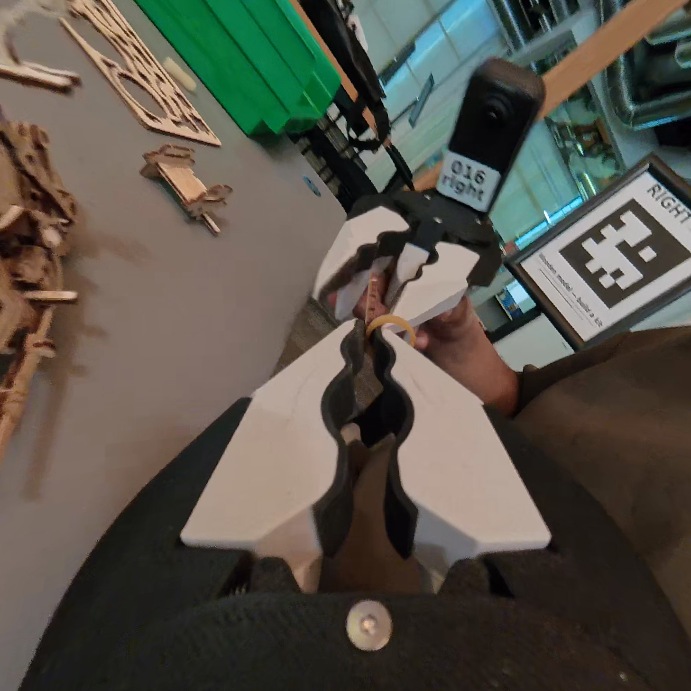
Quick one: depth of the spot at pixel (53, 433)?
12 centimeters.

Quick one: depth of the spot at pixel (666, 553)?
16 centimeters.

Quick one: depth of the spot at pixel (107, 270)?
18 centimeters.

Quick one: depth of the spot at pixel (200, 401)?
17 centimeters.

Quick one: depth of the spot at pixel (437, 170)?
263 centimeters.

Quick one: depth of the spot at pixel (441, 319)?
29 centimeters.

